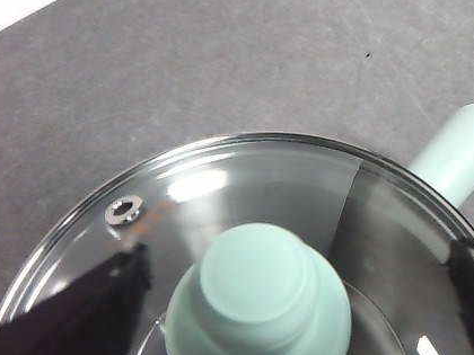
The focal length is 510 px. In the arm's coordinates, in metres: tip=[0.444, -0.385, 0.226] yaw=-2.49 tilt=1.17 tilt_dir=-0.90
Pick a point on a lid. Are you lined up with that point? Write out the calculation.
Lid: pixel (386, 231)
Spot straight below the gripper: (305, 258)
Offset right in the image ≈ 0.027 m
Offset up in the image ≈ 0.042 m
Image right, in the arm's axes = (cos(yaw), sin(yaw)) = (cos(-2.49), sin(-2.49)) = (-0.795, -0.606)
Image up, in the arm's axes = (-sin(yaw), cos(yaw)) = (0.606, -0.795)
Move = offset right × image right + offset up × image up = 0.027 × (-0.795, -0.606) + 0.042 × (0.606, -0.795) = (0.004, -0.050) m
Goal = tip + move = (0.444, -0.385) + (0.004, -0.050) = (0.448, -0.435) m
Distance to move = √(0.004² + (-0.050)²) = 0.050 m
Lined up (within 0.02 m)? 0.050 ≥ 0.02, so no
